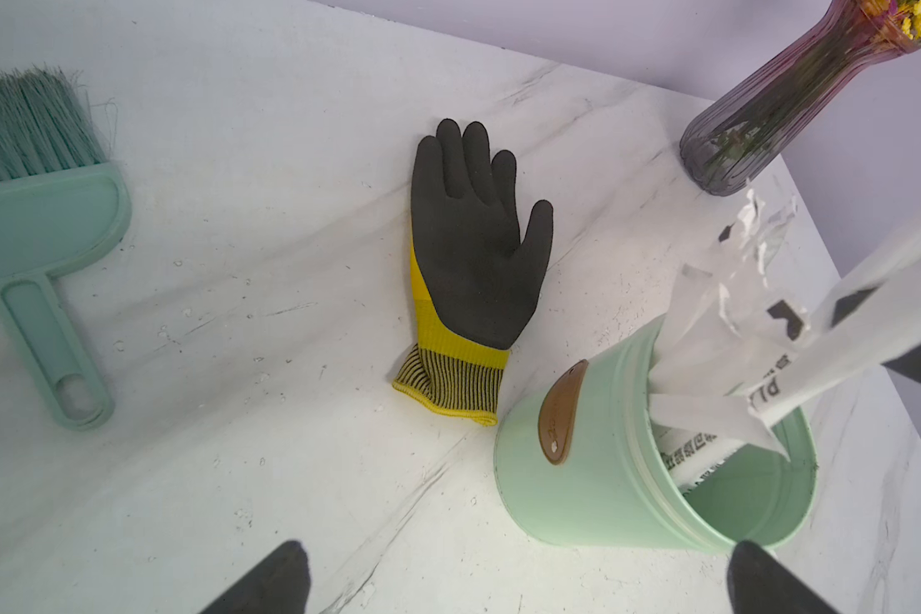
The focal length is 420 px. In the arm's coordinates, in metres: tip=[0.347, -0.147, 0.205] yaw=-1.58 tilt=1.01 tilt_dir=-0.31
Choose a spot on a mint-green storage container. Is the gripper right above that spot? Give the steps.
Mint-green storage container: at (602, 500)
Going straight down, the gripper lands at: (386, 559)
Error right in the picture: about 0.078 m
Error up in the picture: about 0.024 m
Picture right, in the arm's axes = (cos(yaw), sin(yaw)) = (cos(-1.58), sin(-1.58)) = (-0.009, -1.000)
Picture up, in the arm's axes = (-sin(yaw), cos(yaw)) = (1.000, -0.009)
Move = error right * picture right + error up * picture up = 0.078 * (-0.009, -1.000) + 0.024 * (1.000, -0.009) = (0.023, -0.078) m
New position = tip + move = (0.347, -0.147) + (0.023, -0.078) = (0.370, -0.225) m
Length of the move = sqrt(0.023^2 + (-0.078)^2) = 0.081 m
Lined up (within 0.02 m)? 0.081 >= 0.02, so no
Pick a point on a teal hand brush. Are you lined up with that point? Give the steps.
Teal hand brush: at (30, 198)
Going straight down, the gripper lands at: (386, 559)
Error right in the picture: about -0.210 m
Error up in the picture: about 0.160 m
Picture right, in the arm's axes = (cos(yaw), sin(yaw)) = (cos(-1.58), sin(-1.58)) = (-0.009, -1.000)
Picture up, in the arm's axes = (-sin(yaw), cos(yaw)) = (1.000, -0.009)
Move = error right * picture right + error up * picture up = -0.210 * (-0.009, -1.000) + 0.160 * (1.000, -0.009) = (0.162, 0.209) m
New position = tip + move = (0.347, -0.147) + (0.162, 0.209) = (0.509, 0.062) m
Length of the move = sqrt(0.162^2 + 0.209^2) = 0.264 m
Lined up (within 0.02 m)? 0.264 >= 0.02, so no
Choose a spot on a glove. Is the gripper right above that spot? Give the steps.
Glove: at (477, 271)
Going straight down, the gripper lands at: (386, 559)
Error right in the picture: about 0.037 m
Error up in the picture: about 0.183 m
Picture right, in the arm's axes = (cos(yaw), sin(yaw)) = (cos(-1.58), sin(-1.58)) = (-0.009, -1.000)
Picture up, in the arm's axes = (-sin(yaw), cos(yaw)) = (1.000, -0.009)
Move = error right * picture right + error up * picture up = 0.037 * (-0.009, -1.000) + 0.183 * (1.000, -0.009) = (0.183, -0.039) m
New position = tip + move = (0.347, -0.147) + (0.183, -0.039) = (0.530, -0.186) m
Length of the move = sqrt(0.183^2 + (-0.039)^2) = 0.187 m
Lined up (within 0.02 m)? 0.187 >= 0.02, so no
